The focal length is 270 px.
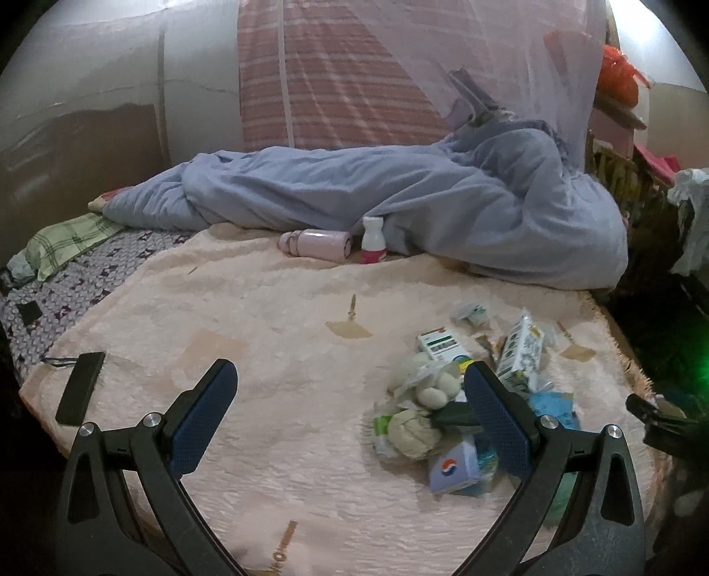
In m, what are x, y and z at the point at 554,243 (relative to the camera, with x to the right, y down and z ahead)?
(0.330, -0.073, 0.347)

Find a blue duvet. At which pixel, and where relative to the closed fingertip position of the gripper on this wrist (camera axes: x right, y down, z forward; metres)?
[399, 200], offset (0.090, -0.199, 0.347)

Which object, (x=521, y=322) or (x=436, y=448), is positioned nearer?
(x=436, y=448)

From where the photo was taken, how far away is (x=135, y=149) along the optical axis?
110.8 centimetres

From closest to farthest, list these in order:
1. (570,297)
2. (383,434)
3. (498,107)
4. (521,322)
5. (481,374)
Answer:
(481,374), (383,434), (521,322), (570,297), (498,107)

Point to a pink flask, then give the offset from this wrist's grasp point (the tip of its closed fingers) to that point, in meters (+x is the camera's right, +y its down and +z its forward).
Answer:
(317, 244), offset (-0.067, -0.126, 0.415)

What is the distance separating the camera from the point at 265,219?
61.6cm

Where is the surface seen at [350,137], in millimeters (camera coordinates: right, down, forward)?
(-1, -820, 1315)

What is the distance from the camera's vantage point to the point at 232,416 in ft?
0.886

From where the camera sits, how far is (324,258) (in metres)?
0.549

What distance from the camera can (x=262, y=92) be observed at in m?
1.188

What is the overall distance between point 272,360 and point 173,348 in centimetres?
16.6

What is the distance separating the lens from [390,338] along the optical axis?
39.8cm

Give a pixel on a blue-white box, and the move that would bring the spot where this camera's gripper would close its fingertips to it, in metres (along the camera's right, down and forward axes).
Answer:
(457,470), offset (0.094, 0.124, 0.057)

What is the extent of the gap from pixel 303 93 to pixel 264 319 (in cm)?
136.1

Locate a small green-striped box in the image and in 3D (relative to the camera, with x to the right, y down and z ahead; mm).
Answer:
(441, 346), at (120, 75, 341)

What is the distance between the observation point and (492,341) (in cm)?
31.9

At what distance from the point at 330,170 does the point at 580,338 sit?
59.9cm

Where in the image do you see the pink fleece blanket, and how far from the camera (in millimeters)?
(275, 337), 387 millimeters

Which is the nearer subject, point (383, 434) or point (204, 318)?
point (383, 434)

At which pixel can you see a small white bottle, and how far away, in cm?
(373, 242), 51.8 cm

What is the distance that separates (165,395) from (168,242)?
1.870 ft

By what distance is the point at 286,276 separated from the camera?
0.508 metres
